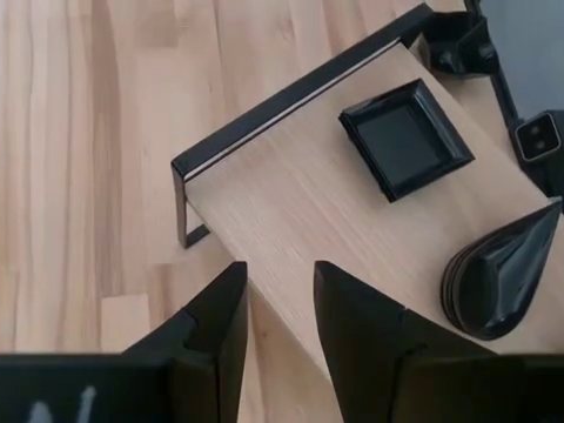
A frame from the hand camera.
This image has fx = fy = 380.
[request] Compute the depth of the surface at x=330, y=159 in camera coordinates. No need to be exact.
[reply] 251 mm.
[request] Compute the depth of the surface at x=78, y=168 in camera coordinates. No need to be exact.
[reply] 360 mm.
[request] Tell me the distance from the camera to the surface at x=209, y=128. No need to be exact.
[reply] 401 mm.
